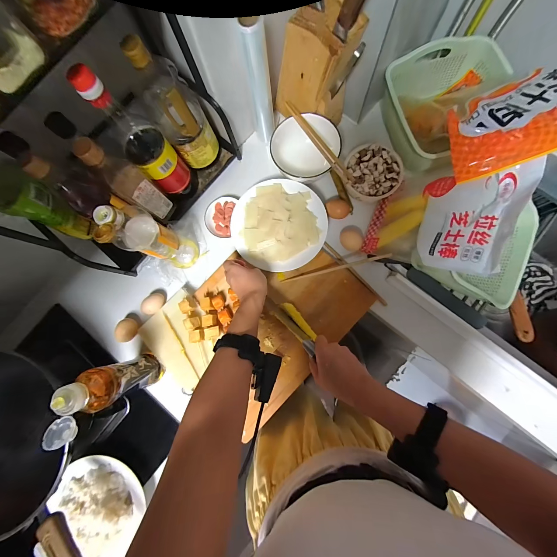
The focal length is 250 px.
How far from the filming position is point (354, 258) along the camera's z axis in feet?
1.825

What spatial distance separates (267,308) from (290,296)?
0.058 m

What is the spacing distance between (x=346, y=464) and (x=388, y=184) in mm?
500

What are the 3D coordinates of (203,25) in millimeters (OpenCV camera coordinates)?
(-106, -361, 350)

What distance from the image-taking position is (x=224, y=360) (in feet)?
1.046

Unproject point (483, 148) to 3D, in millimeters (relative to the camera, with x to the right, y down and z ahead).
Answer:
(316, -200, 378)

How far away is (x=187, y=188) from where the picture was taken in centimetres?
57.9

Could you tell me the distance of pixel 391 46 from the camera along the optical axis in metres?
0.520

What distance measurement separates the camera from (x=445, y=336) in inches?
20.46

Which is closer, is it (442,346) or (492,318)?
(442,346)

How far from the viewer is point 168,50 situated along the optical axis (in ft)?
1.510

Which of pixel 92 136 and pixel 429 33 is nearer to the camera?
pixel 92 136

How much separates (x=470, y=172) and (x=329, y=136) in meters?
0.290

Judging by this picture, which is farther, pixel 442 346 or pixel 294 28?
pixel 442 346

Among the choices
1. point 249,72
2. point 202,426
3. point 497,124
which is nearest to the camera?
point 202,426

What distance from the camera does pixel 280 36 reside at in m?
0.452

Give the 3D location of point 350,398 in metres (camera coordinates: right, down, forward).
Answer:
(0.104, 0.173, 0.354)

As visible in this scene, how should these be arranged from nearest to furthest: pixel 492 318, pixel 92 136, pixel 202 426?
1. pixel 202 426
2. pixel 92 136
3. pixel 492 318

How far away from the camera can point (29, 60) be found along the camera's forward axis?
0.263m

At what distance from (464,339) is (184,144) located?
0.708 m

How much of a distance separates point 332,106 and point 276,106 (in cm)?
14.2

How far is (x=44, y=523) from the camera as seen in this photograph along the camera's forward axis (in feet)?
1.267

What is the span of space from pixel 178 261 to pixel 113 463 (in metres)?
0.440
